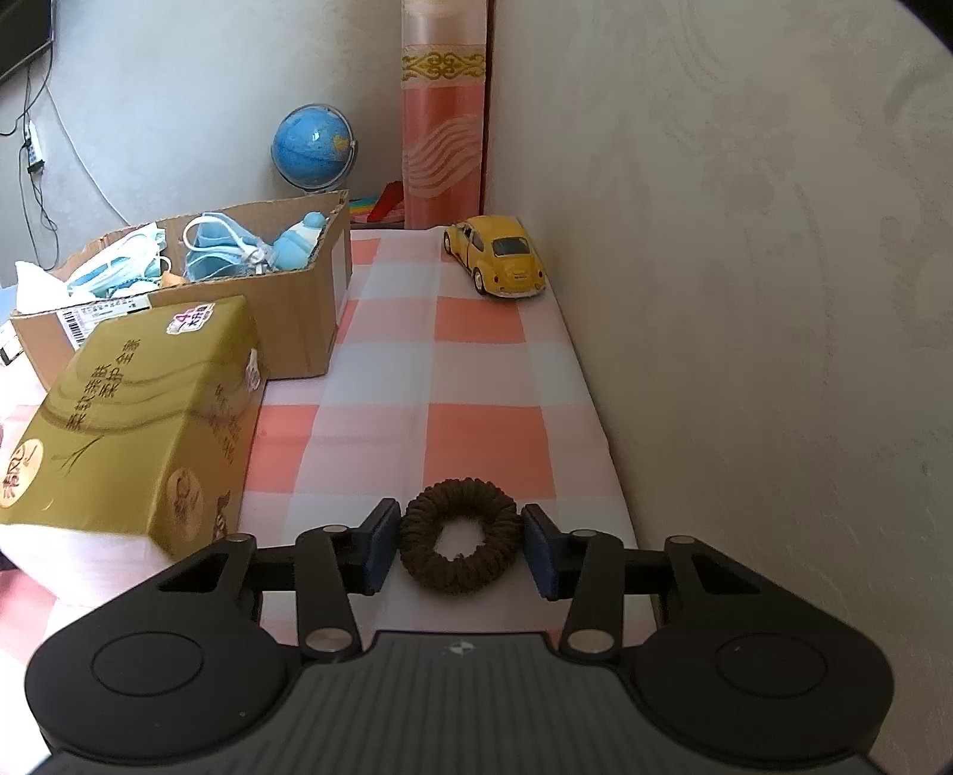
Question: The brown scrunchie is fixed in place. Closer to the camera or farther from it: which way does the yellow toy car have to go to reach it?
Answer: closer

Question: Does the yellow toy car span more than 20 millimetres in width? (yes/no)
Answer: yes

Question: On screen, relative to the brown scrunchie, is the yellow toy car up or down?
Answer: up

